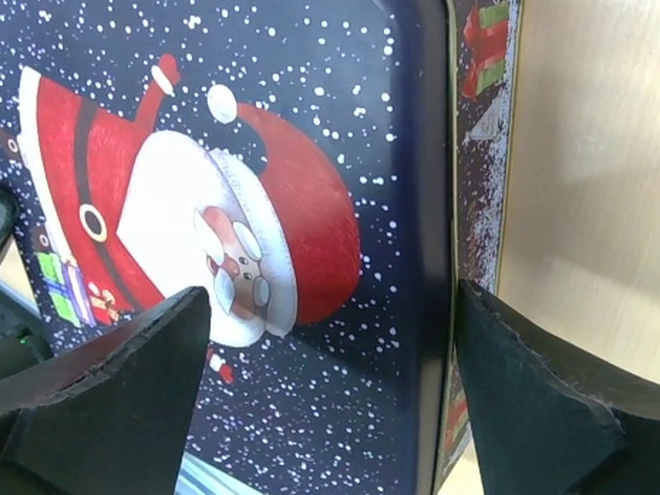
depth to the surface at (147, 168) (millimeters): 150
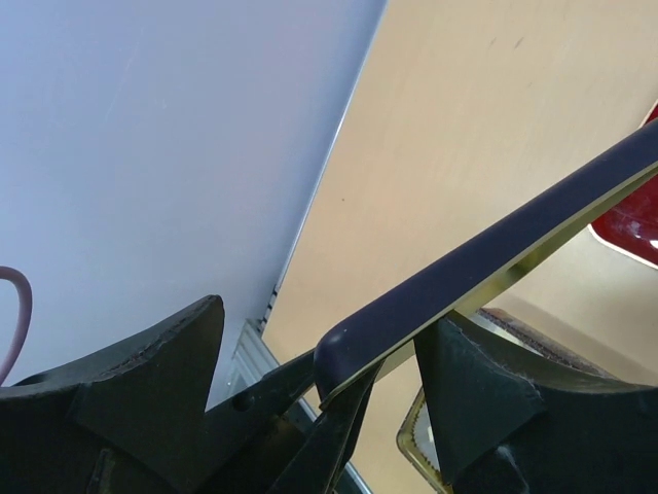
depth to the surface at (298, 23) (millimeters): 593
